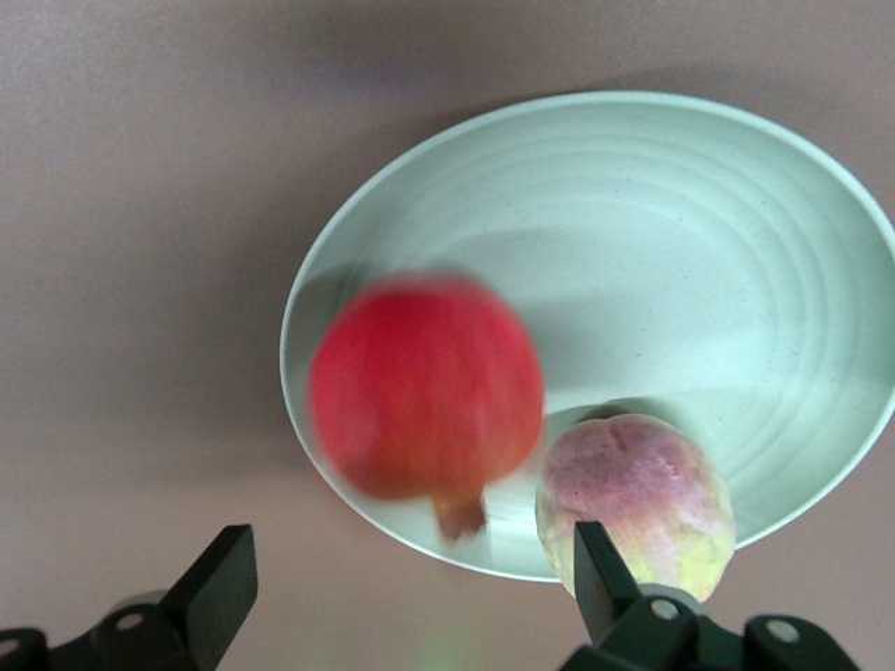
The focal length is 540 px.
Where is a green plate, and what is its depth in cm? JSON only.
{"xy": [783, 253], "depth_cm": 18.3}
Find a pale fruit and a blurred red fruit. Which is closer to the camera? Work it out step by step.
Pale fruit: at (635, 498), depth ≈ 18.6 cm
Blurred red fruit: at (427, 389), depth ≈ 16.0 cm
Comparison: 16.0 < 18.6
Closer to the camera: blurred red fruit
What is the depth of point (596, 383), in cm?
22.4
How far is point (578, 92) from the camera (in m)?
0.167
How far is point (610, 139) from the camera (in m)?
0.167
